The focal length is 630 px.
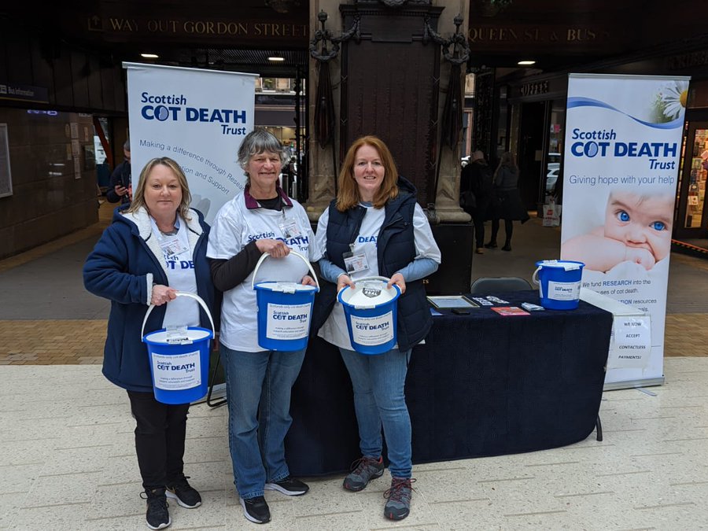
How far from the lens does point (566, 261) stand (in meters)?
3.65

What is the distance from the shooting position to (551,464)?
346 cm

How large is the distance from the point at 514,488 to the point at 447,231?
3.36 metres

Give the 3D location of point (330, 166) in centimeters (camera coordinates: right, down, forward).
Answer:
(-23, -97, 619)

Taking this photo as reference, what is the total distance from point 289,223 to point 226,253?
0.32 m

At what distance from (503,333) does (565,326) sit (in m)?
0.38

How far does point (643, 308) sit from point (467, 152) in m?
25.8

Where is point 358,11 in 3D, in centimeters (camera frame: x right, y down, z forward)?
(4, -232, 576)

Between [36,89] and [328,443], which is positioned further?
[36,89]

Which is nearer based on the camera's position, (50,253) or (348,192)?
(348,192)

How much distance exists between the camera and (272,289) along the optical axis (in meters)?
2.56

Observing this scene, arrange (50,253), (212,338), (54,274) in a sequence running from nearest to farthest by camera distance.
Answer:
(212,338)
(54,274)
(50,253)

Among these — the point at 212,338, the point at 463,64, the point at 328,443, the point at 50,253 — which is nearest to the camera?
the point at 212,338

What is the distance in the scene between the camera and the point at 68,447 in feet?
11.8

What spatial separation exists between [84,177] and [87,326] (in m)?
7.33

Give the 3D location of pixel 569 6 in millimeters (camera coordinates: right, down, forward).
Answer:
(3121, -3740, 9071)

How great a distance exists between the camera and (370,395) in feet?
10.1

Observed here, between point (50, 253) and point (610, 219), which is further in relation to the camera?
point (50, 253)

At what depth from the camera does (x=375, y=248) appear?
2.91 m

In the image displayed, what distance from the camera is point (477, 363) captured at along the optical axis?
132 inches

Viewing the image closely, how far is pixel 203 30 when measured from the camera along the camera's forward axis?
9.28 metres

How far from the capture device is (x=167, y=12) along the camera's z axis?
29.9ft

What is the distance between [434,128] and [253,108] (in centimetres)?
237
